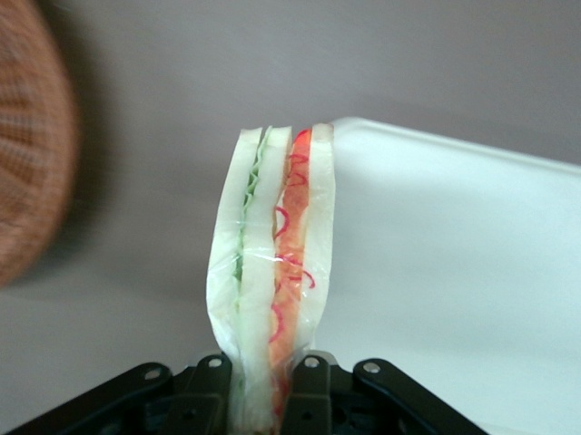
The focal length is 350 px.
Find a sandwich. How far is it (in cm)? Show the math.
Location: (273, 273)
Edge pixels: (207, 275), (329, 282)
Size in the image = sqrt((329 - 207)^2 + (282 - 275)^2) = 122 px
Physical size: about 4.4 cm
Distance from the camera = focal length * physical size / size in the image = 350 * 4.4 / 122 = 12.6 cm
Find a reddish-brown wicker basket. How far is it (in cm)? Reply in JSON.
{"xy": [32, 163], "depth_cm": 27.2}
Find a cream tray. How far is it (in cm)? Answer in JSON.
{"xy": [472, 273], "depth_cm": 29.4}
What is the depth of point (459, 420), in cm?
8.9
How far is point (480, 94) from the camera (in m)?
0.256
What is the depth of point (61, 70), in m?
0.214
